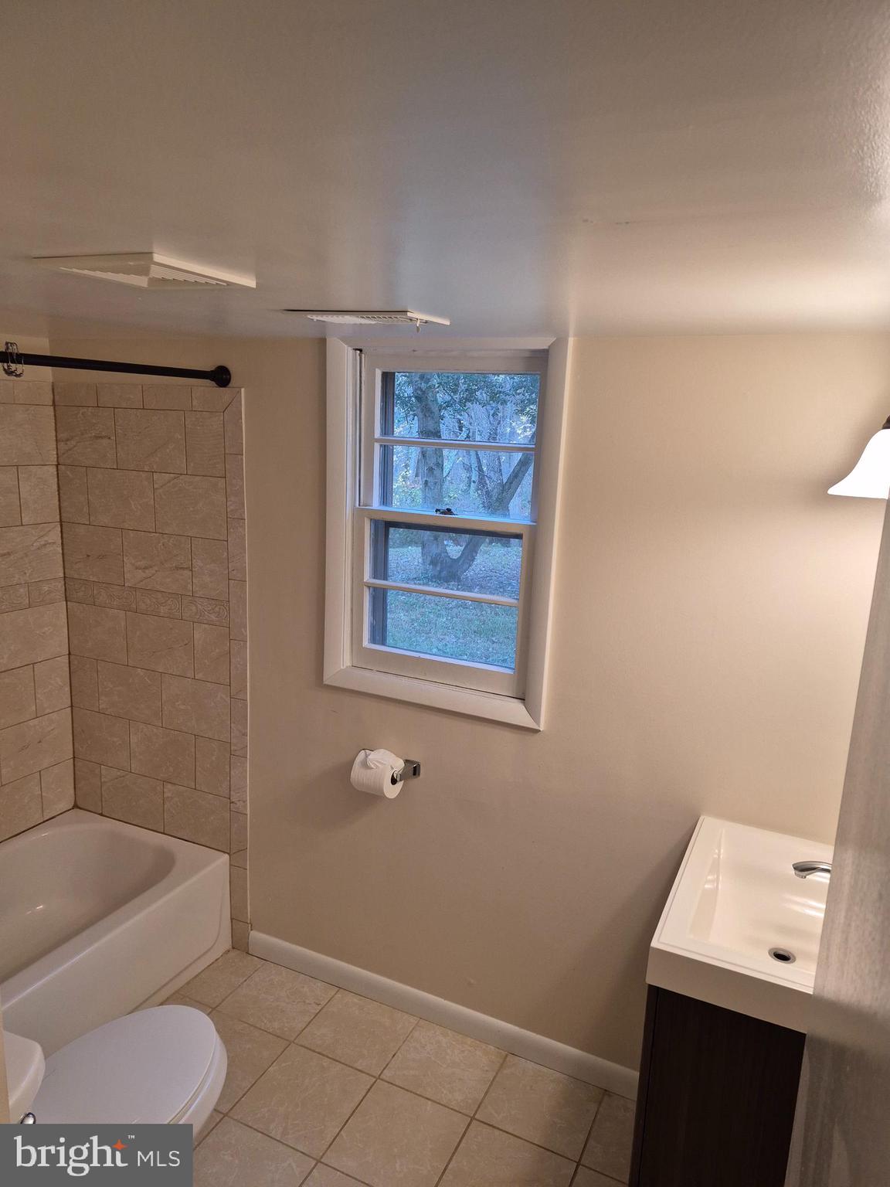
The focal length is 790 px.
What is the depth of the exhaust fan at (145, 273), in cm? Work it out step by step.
Endpoints: (33, 258), (256, 287)
True span ≈ 40.3 cm
Span in the image = √((256 - 33)² + (287 - 258)²) = 225 px
Distance = focal length · true span / span in the image = 790 · 40.3 / 225 = 141.5 cm
